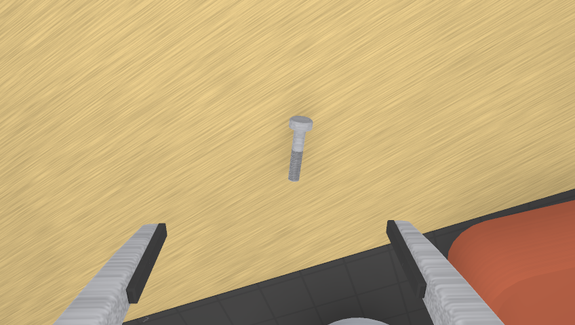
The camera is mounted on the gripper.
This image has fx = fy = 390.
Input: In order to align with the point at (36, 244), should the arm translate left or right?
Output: Left
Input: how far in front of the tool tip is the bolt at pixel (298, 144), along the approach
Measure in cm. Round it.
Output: Roughly 7 cm
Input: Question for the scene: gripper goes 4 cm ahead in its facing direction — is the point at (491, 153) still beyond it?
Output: Yep
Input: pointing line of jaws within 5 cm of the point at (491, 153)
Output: Nope
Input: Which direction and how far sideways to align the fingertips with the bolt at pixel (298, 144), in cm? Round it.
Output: Right by 1 cm
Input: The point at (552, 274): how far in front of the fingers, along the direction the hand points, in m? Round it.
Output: Roughly 0.03 m
